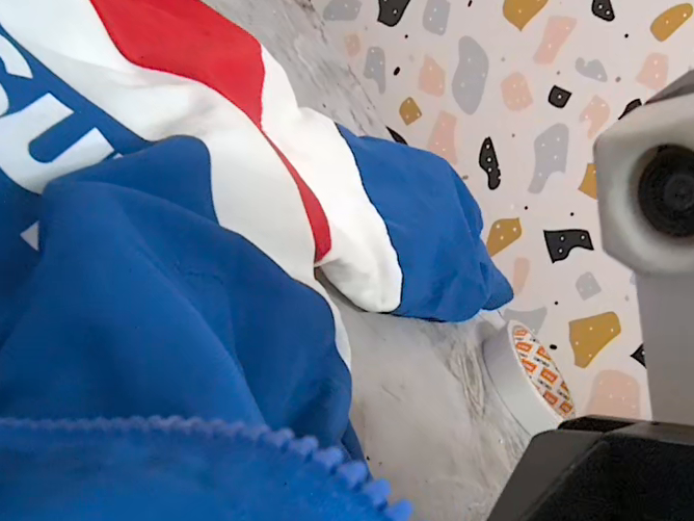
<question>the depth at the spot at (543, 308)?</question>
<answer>Roughly 65.3 centimetres.</answer>
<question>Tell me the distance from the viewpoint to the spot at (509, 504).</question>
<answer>Roughly 15.0 centimetres.</answer>
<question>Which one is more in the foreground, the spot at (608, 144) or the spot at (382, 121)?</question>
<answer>The spot at (608, 144).</answer>
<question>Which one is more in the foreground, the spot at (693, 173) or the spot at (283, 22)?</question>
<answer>The spot at (693, 173).</answer>
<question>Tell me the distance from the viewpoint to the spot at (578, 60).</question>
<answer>Roughly 65.1 centimetres.</answer>
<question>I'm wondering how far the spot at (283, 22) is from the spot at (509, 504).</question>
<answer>Roughly 49.8 centimetres.</answer>
